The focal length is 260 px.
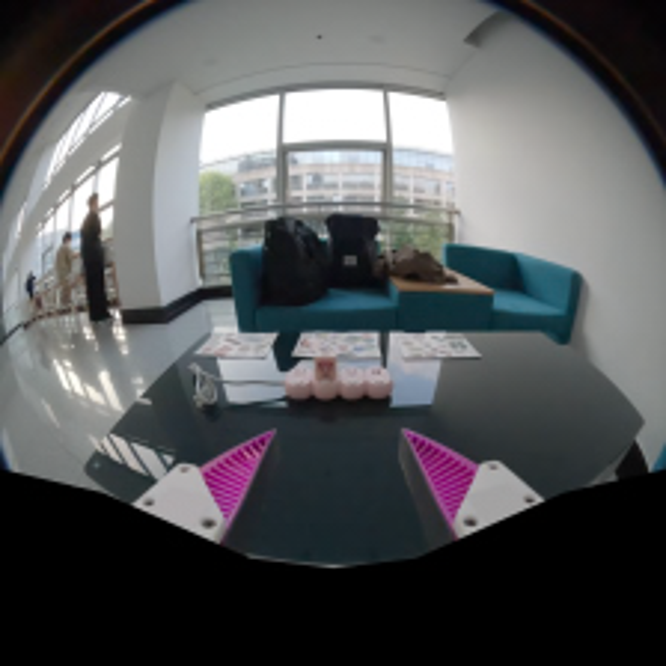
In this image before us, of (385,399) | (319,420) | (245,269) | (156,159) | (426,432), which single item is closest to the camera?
(426,432)

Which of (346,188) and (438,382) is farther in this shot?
(346,188)

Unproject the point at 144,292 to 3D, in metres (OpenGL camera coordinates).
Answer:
(-2.062, 0.428, -2.248)

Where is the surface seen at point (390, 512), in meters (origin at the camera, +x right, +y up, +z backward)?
(0.065, -0.205, -0.237)

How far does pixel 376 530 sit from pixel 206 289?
334.7 cm

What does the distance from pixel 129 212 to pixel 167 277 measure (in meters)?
0.946

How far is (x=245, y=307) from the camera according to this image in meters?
1.064

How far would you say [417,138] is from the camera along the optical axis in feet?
7.752

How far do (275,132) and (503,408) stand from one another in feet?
11.469

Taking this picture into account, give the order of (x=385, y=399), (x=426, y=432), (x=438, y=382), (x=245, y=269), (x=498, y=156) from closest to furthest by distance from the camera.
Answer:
(x=426, y=432)
(x=385, y=399)
(x=438, y=382)
(x=245, y=269)
(x=498, y=156)

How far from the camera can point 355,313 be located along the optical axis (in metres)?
1.036

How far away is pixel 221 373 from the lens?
53.4 cm

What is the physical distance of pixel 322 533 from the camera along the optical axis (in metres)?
0.214

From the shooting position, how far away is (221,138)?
2.450 metres

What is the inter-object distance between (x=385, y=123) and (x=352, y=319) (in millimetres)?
2836

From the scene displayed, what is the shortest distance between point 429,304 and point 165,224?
2710 millimetres

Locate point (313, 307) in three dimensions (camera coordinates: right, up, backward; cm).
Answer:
(-8.2, 10.1, -106.9)

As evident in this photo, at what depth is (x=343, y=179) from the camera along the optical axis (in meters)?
2.718

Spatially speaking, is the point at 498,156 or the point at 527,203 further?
the point at 498,156

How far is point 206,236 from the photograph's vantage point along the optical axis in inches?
115.46

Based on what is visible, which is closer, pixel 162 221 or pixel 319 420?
pixel 319 420

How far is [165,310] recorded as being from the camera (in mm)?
2281

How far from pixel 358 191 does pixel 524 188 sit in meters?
1.956
